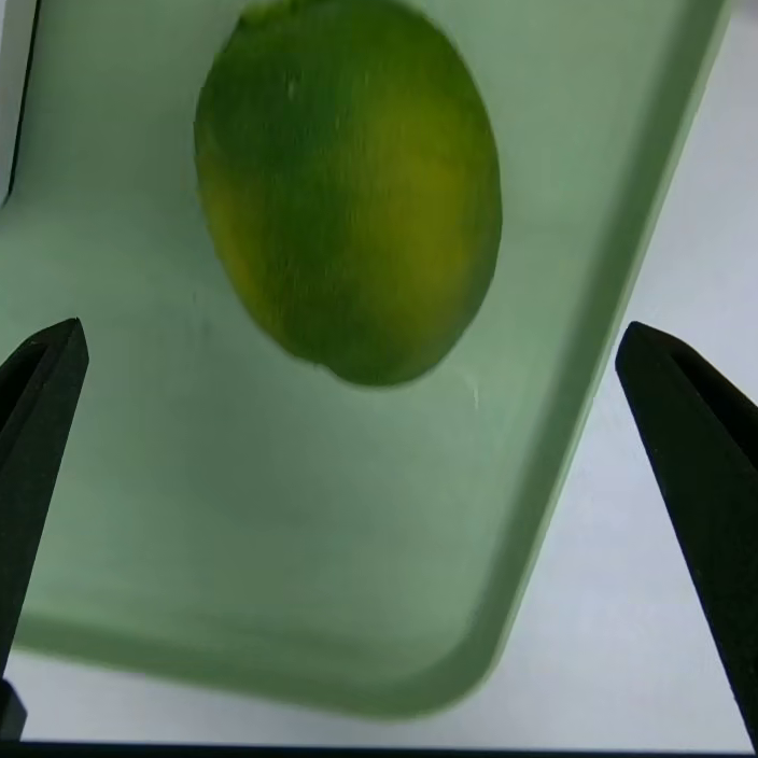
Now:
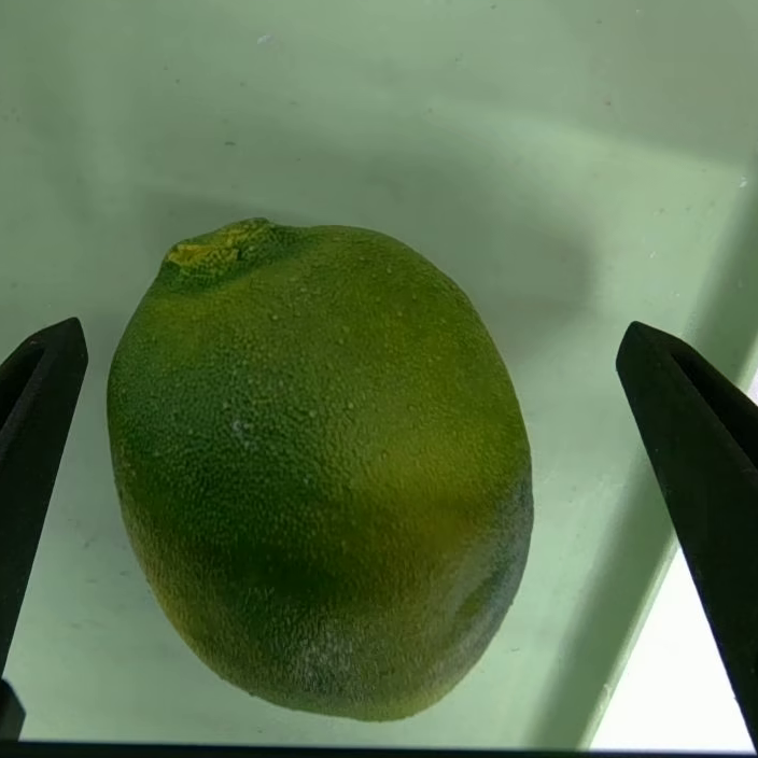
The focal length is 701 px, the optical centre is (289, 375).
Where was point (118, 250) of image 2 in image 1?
[201, 59]
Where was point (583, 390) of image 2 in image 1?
[558, 180]
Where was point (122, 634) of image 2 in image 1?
[188, 390]
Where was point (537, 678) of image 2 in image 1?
[526, 441]
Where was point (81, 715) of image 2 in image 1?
[152, 465]
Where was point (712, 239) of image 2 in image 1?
[658, 54]
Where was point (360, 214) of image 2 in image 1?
hidden
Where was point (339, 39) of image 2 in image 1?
out of view
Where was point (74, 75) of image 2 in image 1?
out of view
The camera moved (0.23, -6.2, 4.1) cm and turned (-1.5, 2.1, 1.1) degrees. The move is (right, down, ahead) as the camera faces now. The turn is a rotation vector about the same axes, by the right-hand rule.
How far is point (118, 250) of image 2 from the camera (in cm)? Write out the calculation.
Same point in image 1: (201, 59)
Lens distortion: small
Without the rotation = (201, 59) rotated by (1.5, -2.1, -1.1) degrees = (167, 37)
Disparity in y = 37 - 250 = -213 px
Pixels from centre = 37 - 375 = -338 px
Depth = (focal length · move down - pixels from centre · move ahead) / disparity = (701 · (-6.2) - (-338) · 4.1) / (-213) = (-4346.2 - (-1385.8)) / (-213) = -2960.4 / (-213) = 13.9 cm
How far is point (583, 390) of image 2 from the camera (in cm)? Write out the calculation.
Same point in image 1: (558, 180)
Lens distortion: small
Without the rotation = (558, 180) rotated by (1.5, -2.1, -1.1) degrees = (527, 158)
Disparity in y = 158 - 390 = -232 px
Pixels from centre = 158 - 375 = -217 px
Depth = (focal length · move down - pixels from centre · move ahead) / disparity = (701 · (-6.2) - (-217) · 4.1) / (-232) = (-4346.2 - (-889.7)) / (-232) = -3456.5 / (-232) = 14.9 cm
